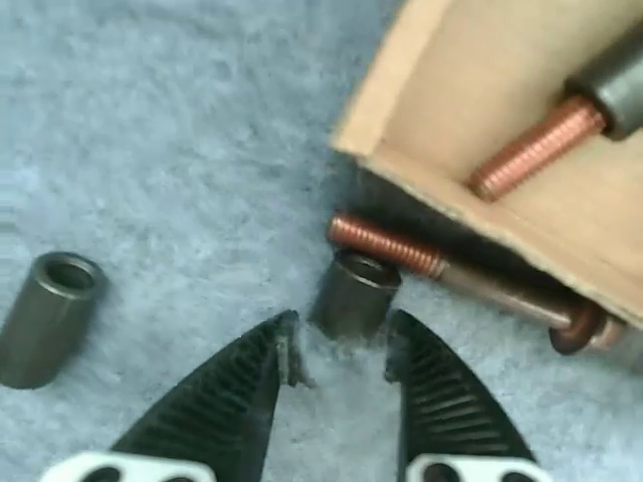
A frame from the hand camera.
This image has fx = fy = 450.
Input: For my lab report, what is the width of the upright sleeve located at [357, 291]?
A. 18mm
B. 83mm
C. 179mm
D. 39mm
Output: A
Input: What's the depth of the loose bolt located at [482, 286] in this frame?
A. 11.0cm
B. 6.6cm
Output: A
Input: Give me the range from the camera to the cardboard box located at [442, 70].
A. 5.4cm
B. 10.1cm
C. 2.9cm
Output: B
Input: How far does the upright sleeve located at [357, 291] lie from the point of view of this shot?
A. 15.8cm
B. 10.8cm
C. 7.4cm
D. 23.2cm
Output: B
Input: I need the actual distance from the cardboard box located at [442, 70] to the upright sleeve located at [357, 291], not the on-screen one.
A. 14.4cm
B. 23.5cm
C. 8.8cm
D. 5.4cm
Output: D
